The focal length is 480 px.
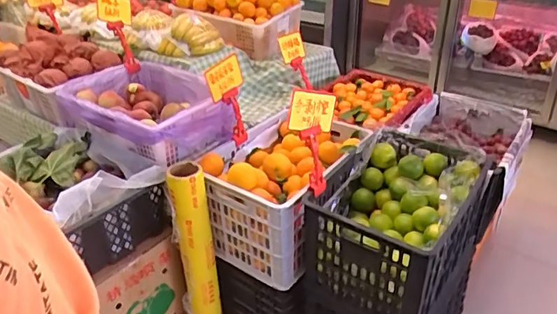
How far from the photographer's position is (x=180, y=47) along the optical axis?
1.579 meters

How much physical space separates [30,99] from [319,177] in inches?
37.03

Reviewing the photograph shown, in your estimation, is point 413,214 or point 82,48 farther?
point 82,48

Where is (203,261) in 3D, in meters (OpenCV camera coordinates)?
(-0.223, 0.311, 1.435)

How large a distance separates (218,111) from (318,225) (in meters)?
0.442

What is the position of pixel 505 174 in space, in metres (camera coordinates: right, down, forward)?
(0.641, 0.048, 1.356)

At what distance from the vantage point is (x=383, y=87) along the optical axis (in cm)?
172.4

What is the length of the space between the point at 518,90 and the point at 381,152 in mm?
801

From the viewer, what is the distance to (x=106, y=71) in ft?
4.901

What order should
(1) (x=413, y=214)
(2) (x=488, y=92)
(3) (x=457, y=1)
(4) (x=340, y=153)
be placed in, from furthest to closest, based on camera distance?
(2) (x=488, y=92)
(3) (x=457, y=1)
(4) (x=340, y=153)
(1) (x=413, y=214)

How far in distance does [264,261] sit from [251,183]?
0.247 m

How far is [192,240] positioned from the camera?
54.01 inches

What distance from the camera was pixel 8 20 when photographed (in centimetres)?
174.9

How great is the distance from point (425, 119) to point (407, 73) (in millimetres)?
630

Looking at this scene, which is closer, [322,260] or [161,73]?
[322,260]

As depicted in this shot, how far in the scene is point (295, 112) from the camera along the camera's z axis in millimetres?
1184

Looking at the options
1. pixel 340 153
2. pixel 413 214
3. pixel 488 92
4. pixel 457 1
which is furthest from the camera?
pixel 488 92

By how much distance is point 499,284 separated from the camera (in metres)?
1.713

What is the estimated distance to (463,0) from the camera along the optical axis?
159.1 centimetres

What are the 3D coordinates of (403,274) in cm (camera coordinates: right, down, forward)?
(30.1, 28.2, 115.7)

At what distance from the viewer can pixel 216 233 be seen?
58.12 inches

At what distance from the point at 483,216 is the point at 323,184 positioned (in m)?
0.541

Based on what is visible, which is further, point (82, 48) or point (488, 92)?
point (488, 92)
